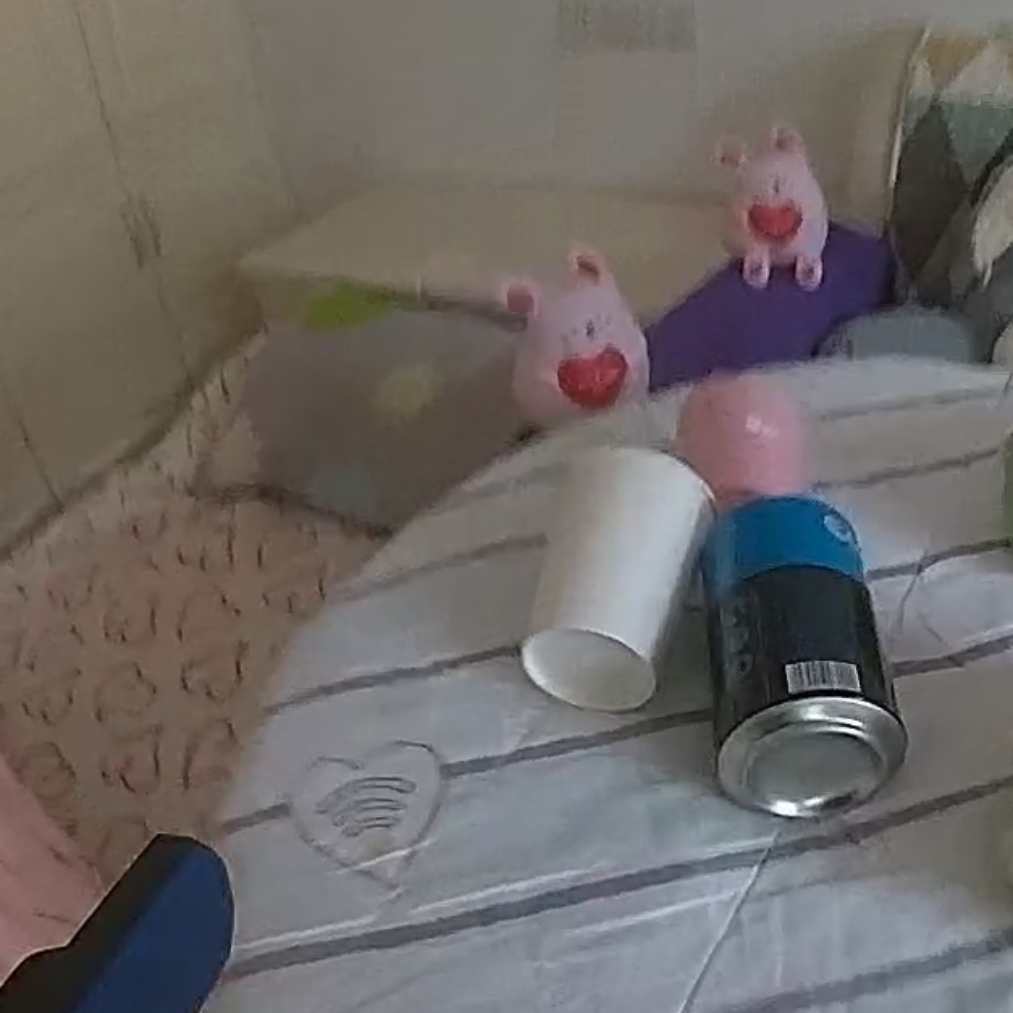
Tell me how wide the white paper cup at (629,519) is. In cm, please.
5.3 centimetres
How far is the white paper cup at (629,519) from me, looking through this camera? In cm, please.
38.8 centimetres
How long is the white paper cup at (629,519) from one end to the other? In cm, please.
10.5 centimetres
